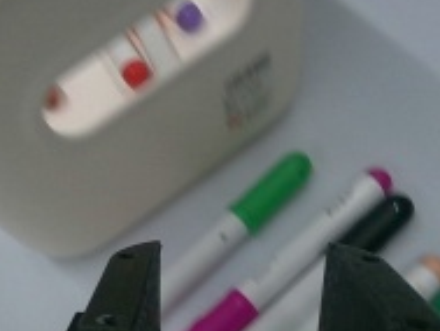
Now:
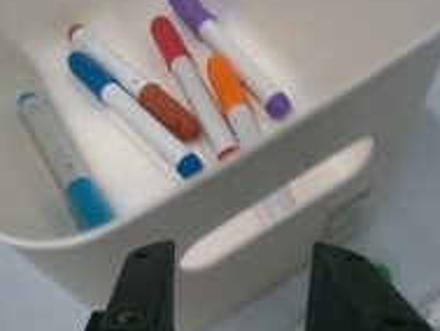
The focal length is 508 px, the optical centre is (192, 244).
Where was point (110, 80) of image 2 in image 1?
hidden
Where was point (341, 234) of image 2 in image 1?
[253, 122]
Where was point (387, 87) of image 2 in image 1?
out of view
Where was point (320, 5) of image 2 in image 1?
out of view
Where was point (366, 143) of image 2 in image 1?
out of view
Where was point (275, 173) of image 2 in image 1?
out of view
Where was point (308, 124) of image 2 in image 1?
out of view
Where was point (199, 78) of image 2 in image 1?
out of view
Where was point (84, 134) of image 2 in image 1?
out of view
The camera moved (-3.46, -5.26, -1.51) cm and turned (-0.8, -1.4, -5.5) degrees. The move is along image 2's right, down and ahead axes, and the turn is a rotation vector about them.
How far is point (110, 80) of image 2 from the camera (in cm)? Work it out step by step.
In image 1: hidden, so can't triangulate
Estimated depth ≈ 32.4 cm
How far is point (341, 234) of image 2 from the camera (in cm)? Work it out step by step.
In image 1: (253, 122)
Lens distortion: small
With the camera's turn undone = (253, 122) rotated by (0.8, 1.4, 5.5) degrees = (278, 121)
Shift in y = 121 - 234 = -113 px
Pixels from centre = 121 - 244 = -123 px
Depth = (focal length · move down - pixels from centre · move ahead) / shift = (508 · (-5.26) - (-123) · (-1.51)) / (-113) = (-2672.08 - 185.73) / (-113) = -2857.81 / (-113) = 25.3 cm
